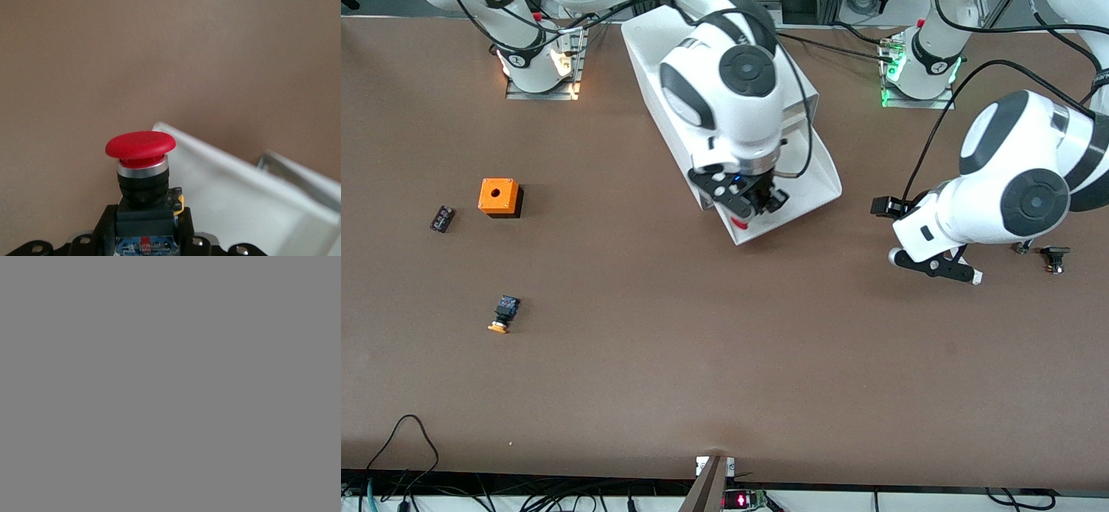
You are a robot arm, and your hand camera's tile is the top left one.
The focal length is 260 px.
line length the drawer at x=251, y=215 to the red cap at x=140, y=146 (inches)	7.8
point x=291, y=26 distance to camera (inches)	14.5
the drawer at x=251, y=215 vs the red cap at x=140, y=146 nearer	red cap
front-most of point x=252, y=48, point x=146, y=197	point x=146, y=197
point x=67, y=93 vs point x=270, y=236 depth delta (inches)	4.6
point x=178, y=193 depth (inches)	6.2
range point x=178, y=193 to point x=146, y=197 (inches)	1.0
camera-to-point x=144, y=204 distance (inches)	5.6
